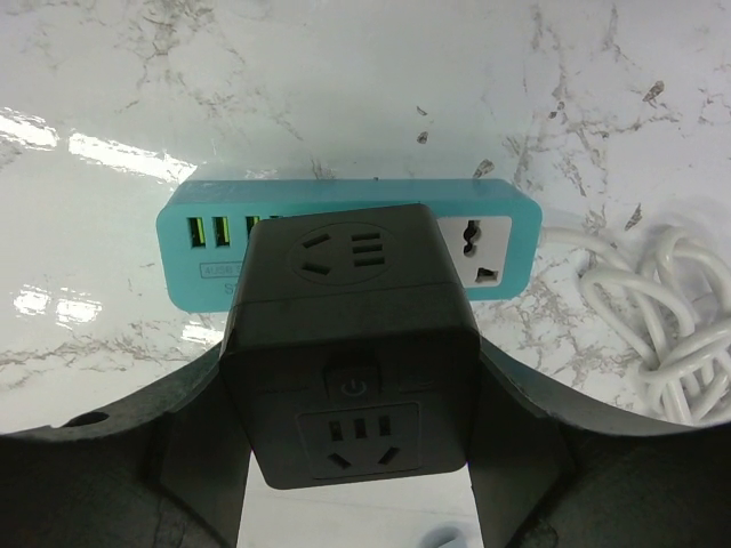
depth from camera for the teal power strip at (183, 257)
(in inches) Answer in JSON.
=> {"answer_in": 7.0}
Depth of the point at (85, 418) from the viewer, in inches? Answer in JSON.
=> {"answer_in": 3.1}
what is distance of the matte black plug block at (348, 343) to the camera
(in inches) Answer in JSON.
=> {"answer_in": 3.8}
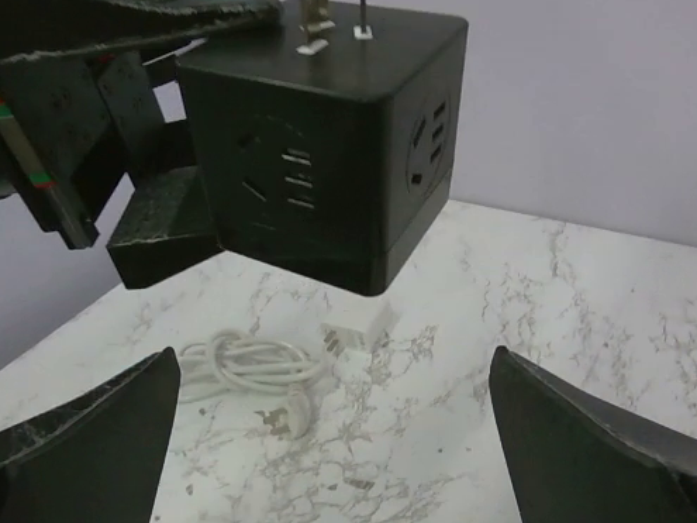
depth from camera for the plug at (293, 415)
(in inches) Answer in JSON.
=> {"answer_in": 18.5}
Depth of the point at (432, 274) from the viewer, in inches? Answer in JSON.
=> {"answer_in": 24.8}
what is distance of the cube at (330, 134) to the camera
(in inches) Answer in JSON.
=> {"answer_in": 5.1}
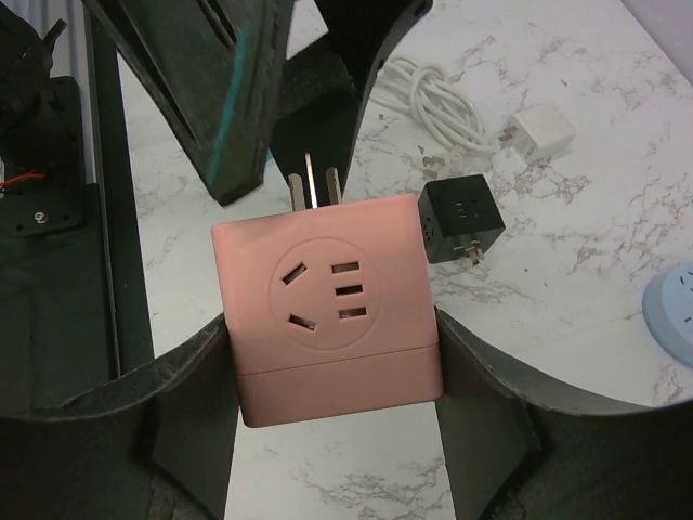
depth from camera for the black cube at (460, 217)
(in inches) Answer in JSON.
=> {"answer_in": 14.7}
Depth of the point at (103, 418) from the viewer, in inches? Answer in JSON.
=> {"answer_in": 2.3}
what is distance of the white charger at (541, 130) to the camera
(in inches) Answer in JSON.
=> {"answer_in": 18.1}
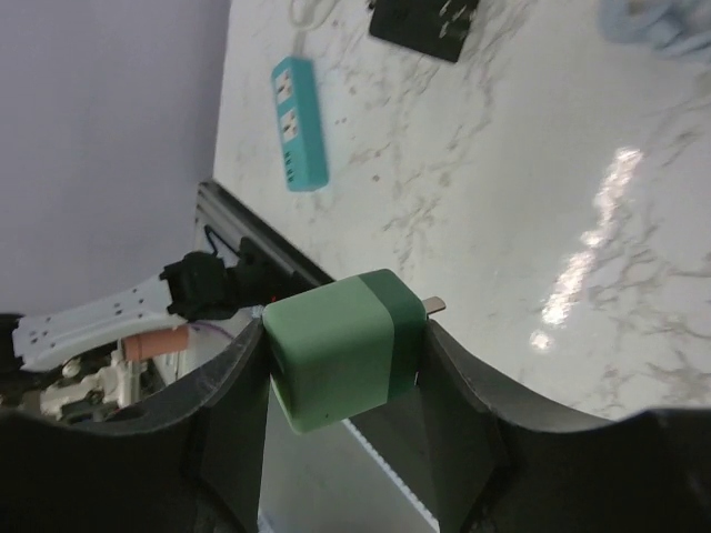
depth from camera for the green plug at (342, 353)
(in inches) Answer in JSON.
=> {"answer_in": 4.9}
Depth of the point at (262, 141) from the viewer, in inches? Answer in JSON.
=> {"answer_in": 25.4}
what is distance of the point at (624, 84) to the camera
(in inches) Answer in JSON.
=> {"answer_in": 11.0}
